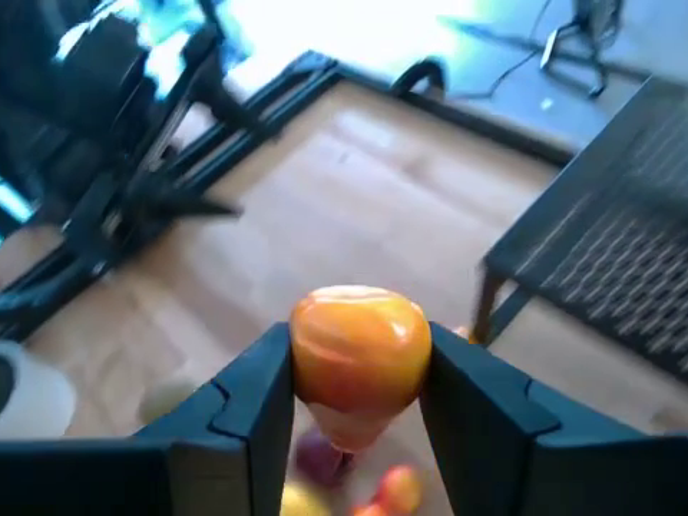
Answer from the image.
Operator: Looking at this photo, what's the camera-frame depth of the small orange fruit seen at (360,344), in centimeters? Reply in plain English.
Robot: Roughly 9 cm.
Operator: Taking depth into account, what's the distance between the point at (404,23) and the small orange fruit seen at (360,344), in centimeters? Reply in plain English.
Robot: approx 251 cm
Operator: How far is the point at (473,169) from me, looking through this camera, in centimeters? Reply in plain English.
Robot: 53 cm.
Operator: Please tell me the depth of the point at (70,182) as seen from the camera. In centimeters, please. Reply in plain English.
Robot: It's 44 cm away.
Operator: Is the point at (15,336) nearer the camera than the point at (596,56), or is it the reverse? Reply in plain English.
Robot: The point at (15,336) is nearer the lens.
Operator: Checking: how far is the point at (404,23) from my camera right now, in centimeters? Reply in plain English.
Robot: The depth is 229 cm.
